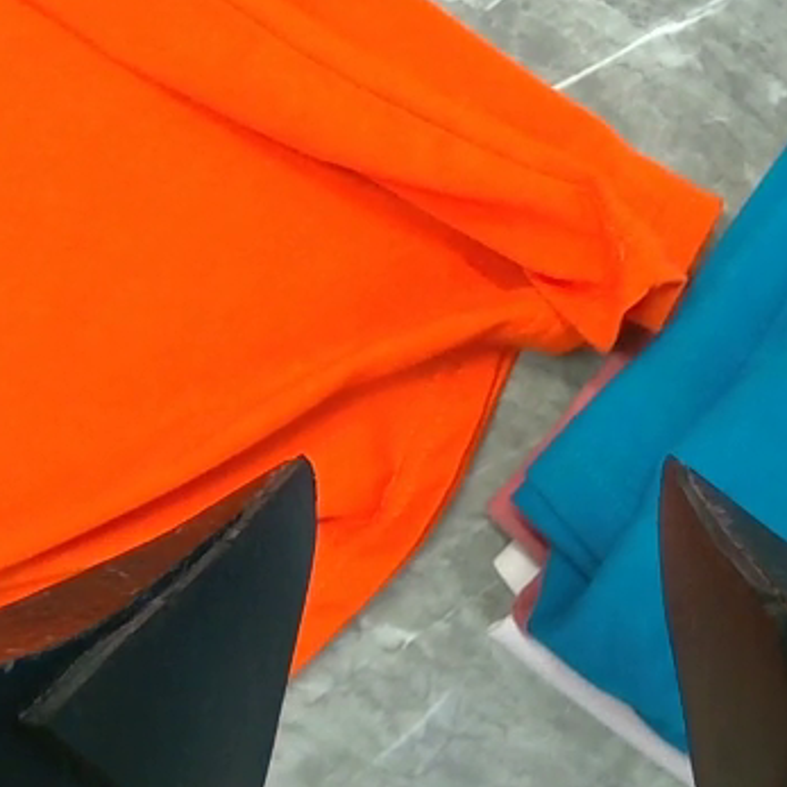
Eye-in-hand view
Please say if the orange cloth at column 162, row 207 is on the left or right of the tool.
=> Left
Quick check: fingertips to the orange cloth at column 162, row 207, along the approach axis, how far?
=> Approx. 11 cm
